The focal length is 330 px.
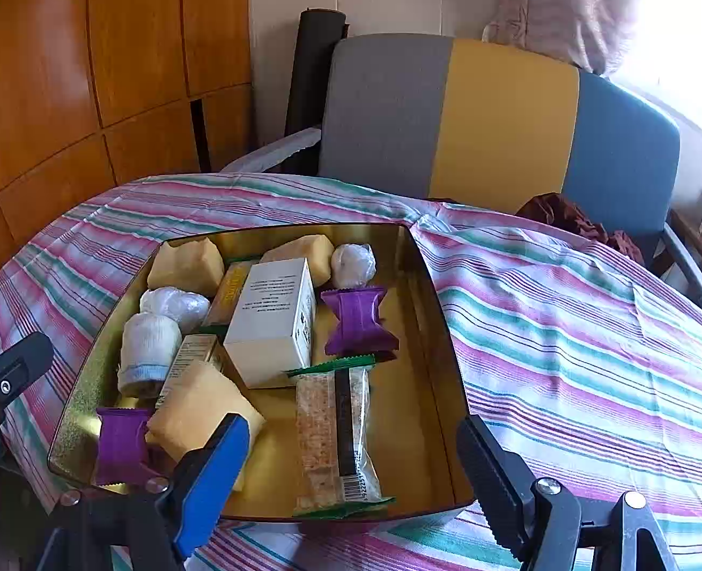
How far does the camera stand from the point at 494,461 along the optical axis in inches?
2.97

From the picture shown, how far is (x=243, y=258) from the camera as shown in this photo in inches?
13.97

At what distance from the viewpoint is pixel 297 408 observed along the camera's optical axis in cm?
20.1

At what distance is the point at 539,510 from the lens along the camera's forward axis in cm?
5.6

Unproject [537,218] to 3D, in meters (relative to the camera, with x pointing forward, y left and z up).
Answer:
(0.586, -0.374, 0.146)

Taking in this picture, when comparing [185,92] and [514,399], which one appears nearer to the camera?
[514,399]

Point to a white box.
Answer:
[273, 317]

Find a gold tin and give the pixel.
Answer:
(434, 382)

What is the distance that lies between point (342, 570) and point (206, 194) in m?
0.608

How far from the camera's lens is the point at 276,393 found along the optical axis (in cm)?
24.2

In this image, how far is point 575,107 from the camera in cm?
66.2

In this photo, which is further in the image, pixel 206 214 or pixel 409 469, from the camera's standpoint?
pixel 206 214

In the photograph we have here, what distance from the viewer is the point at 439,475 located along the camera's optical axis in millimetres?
188

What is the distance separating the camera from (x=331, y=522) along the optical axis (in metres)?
0.132

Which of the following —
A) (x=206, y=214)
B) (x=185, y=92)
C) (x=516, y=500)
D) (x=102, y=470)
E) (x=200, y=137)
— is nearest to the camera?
(x=516, y=500)

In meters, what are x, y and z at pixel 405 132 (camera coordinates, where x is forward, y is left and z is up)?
(0.910, -0.159, 0.462)

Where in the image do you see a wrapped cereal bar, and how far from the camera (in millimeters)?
[334,436], 182 millimeters

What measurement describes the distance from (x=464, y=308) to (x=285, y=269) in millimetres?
174

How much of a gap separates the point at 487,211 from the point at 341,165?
62.6cm

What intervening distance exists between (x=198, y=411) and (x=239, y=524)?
6.7 cm
